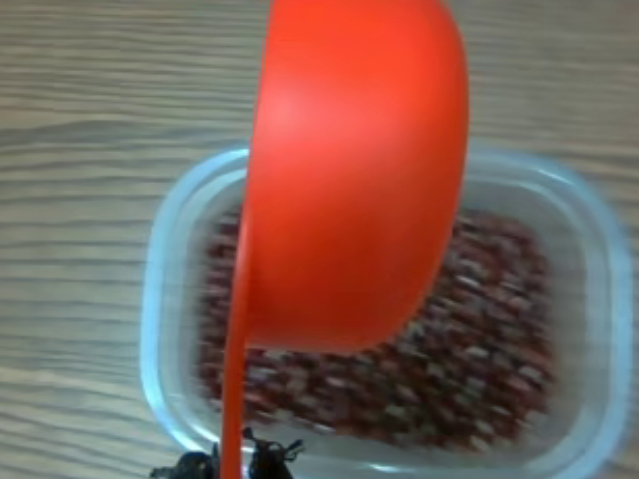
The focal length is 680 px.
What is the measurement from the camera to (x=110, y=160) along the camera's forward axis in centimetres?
30.7

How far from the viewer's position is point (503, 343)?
0.855ft

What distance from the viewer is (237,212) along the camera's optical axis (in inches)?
10.46

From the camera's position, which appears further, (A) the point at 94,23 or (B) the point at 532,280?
(A) the point at 94,23

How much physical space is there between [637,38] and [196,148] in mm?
201

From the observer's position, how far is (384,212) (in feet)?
0.323

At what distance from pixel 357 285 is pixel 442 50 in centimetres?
3.8

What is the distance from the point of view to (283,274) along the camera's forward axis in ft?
0.323

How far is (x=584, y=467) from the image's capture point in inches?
8.46

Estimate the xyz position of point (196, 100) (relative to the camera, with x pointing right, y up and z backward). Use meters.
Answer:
(-0.058, 0.065, -0.310)

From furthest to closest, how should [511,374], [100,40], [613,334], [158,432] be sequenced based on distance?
1. [100,40]
2. [158,432]
3. [511,374]
4. [613,334]

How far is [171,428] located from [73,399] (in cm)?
9.6

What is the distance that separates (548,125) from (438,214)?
0.730 ft

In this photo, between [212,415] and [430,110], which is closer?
[430,110]

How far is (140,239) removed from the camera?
0.301m

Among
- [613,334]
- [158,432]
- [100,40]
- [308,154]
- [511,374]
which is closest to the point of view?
[308,154]

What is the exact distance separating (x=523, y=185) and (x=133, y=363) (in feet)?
0.586

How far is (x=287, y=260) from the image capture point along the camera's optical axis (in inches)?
3.84

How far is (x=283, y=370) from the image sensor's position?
0.260 metres

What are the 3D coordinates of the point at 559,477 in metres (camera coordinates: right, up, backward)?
(0.073, -0.074, -0.215)

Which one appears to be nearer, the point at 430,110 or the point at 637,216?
the point at 430,110

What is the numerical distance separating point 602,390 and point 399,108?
159 mm

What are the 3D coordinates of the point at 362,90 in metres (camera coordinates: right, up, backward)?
(0.006, 0.021, -0.097)
